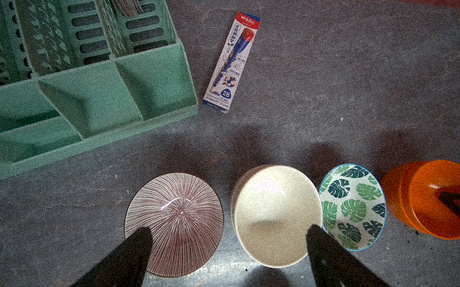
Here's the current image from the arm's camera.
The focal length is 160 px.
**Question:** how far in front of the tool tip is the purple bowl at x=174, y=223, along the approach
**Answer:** Approximately 9.5 centimetres.

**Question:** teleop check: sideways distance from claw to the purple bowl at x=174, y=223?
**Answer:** Left 7.7 centimetres.

